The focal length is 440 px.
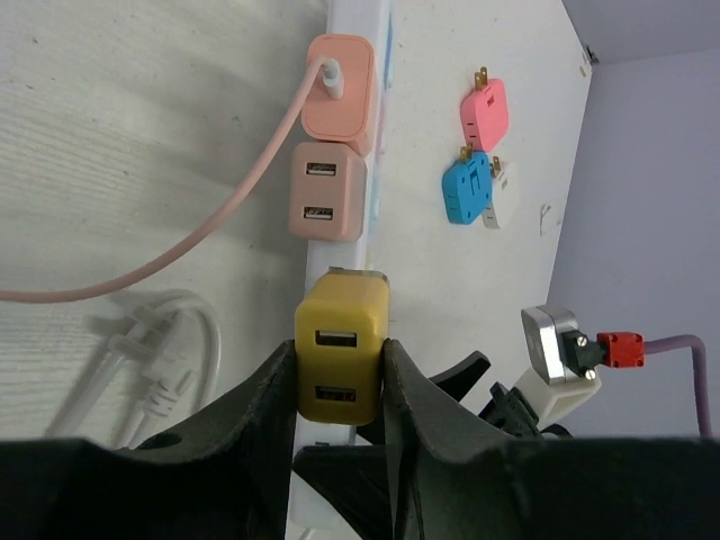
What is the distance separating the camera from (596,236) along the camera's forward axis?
2.297ft

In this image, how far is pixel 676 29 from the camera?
0.61 metres

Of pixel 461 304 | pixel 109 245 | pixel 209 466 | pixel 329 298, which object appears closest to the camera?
pixel 209 466

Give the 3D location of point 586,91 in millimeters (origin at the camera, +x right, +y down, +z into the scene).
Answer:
(344, -285, 680)

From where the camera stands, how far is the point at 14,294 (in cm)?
17.1

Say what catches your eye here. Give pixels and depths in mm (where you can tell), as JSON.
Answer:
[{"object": "yellow USB plug", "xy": [341, 360], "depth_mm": 129}, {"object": "pink cable", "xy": [169, 253]}]

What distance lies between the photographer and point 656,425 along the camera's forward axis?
2.041 ft

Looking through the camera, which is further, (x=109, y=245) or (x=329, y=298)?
(x=109, y=245)

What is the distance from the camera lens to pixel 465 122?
40.8 cm

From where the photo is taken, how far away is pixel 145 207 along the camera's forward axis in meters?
0.21

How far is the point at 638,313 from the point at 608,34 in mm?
420

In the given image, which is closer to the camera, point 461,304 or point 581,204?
point 461,304

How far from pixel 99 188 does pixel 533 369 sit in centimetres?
25.8

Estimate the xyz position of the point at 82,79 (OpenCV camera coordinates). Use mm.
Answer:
(-118, -81, 180)

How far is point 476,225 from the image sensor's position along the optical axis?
46.4cm

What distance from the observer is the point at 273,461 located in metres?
0.11

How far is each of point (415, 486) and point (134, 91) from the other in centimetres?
20.4

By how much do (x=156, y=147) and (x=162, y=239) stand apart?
4.3 centimetres
